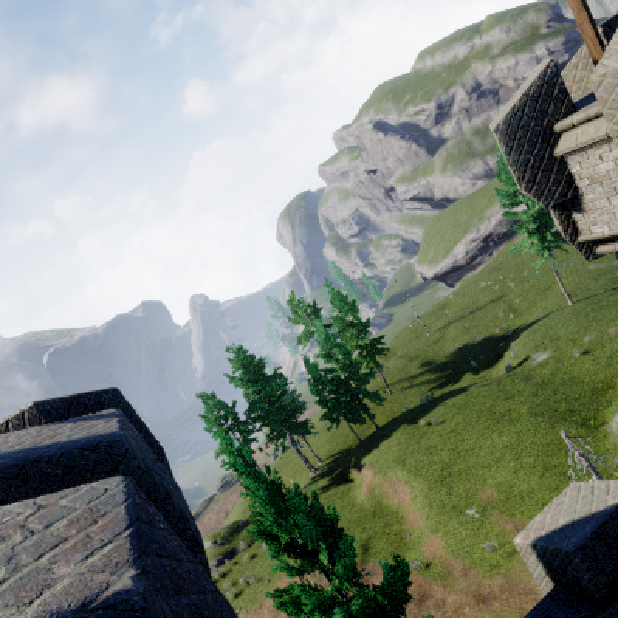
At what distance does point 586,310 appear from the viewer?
4155 cm

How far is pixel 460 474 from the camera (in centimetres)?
2989

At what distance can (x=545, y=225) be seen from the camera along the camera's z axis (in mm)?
43086

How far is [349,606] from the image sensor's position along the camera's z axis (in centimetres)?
1147

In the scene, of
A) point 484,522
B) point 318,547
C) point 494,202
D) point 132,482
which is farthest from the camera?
point 494,202

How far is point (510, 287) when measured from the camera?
192ft

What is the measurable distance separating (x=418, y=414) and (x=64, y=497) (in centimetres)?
3811

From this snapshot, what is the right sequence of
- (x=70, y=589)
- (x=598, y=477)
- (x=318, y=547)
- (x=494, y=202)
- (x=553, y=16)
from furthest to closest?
(x=553, y=16) → (x=494, y=202) → (x=598, y=477) → (x=318, y=547) → (x=70, y=589)

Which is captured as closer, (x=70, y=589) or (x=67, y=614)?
(x=67, y=614)

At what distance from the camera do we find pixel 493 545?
946 inches

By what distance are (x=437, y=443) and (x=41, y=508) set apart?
33787mm

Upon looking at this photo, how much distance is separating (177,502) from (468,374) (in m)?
44.8

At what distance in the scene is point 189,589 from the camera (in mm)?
2156

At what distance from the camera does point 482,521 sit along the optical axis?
25.9m

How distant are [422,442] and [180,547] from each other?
112 ft

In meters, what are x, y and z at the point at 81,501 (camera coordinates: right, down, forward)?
(-1.19, 1.01, 2.42)

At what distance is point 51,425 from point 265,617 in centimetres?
3172

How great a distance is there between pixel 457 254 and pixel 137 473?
76.9 m

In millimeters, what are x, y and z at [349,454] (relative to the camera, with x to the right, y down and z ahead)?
(3230, 12392, 41093)

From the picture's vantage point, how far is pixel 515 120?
9396 mm

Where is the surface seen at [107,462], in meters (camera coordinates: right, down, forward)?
(-1.64, 1.25, 3.79)
